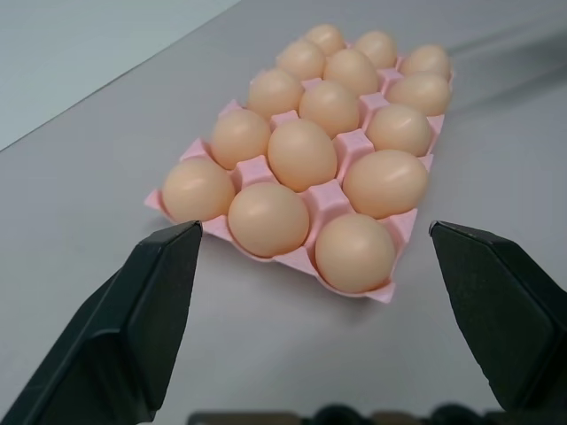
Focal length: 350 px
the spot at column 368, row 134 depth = 21 cm
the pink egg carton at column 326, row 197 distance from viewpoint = 18 cm
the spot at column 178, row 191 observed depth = 18 cm
